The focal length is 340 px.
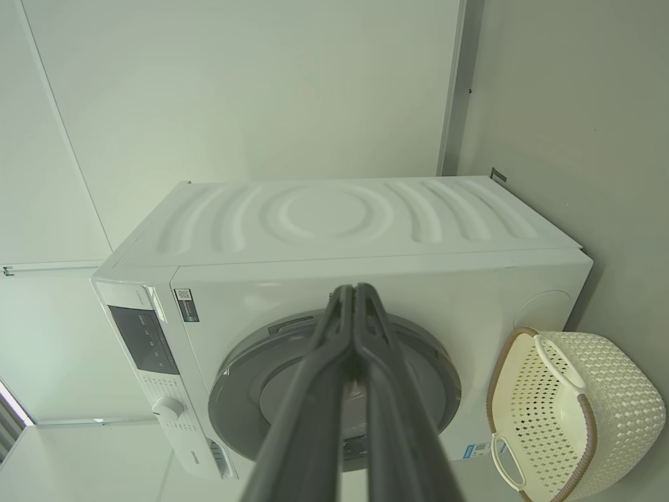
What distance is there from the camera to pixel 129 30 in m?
0.91

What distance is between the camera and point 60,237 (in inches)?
45.64

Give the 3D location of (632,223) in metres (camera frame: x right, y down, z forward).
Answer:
(0.463, -0.043, 0.498)

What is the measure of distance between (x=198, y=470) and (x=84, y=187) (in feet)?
2.89

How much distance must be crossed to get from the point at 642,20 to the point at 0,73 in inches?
56.19

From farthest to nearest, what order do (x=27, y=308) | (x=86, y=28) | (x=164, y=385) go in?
(x=27, y=308)
(x=86, y=28)
(x=164, y=385)

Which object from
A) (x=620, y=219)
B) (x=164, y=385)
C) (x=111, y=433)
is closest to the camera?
(x=620, y=219)

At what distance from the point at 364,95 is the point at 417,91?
0.16 m

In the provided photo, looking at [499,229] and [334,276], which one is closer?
[334,276]

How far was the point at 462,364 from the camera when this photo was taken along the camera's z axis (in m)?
0.65

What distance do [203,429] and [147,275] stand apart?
0.38 metres

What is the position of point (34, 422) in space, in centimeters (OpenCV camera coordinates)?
(-132.3, 75.5, 155.4)

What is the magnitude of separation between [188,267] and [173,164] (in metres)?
0.67

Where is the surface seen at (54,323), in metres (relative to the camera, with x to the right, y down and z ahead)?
(-1.024, 0.267, 1.306)

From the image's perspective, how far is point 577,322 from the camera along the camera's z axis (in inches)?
24.59

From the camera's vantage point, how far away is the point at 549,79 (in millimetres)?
704

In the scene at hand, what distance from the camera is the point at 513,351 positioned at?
2.048 feet

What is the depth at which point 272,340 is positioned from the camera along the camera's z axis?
1.808 feet

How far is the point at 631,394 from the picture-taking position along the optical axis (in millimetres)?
440

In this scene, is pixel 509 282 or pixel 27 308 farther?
pixel 27 308

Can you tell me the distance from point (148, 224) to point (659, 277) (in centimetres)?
82.6

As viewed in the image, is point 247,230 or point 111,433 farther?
point 111,433

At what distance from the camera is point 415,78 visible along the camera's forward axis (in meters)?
0.99
